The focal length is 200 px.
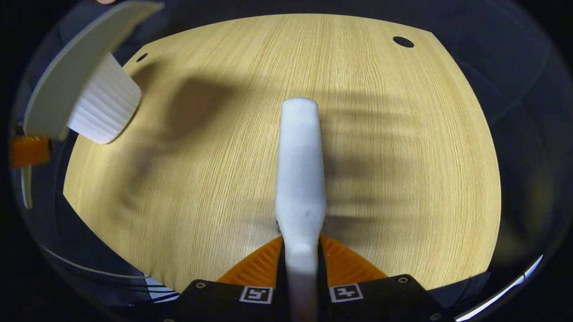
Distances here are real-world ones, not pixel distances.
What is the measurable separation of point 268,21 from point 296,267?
0.463m

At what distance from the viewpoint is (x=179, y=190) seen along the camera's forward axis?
8.29 inches

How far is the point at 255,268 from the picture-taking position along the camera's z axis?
0.306ft

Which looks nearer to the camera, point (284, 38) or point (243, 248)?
point (243, 248)

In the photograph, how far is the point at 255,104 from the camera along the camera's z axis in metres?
0.237

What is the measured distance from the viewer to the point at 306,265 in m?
0.098

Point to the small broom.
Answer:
(300, 171)

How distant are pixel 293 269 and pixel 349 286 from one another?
38 mm

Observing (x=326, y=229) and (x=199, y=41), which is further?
(x=199, y=41)

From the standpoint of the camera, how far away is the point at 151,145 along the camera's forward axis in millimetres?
244

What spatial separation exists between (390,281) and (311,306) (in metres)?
0.049

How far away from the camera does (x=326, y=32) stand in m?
0.280

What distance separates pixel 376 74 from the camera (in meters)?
0.230

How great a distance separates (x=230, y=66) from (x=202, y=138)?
14.7cm

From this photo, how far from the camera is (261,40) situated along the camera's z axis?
294 mm

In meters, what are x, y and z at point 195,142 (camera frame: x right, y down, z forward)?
(-0.114, -0.028, 0.231)

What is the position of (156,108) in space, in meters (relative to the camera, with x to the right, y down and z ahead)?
(-0.219, -0.103, 0.272)
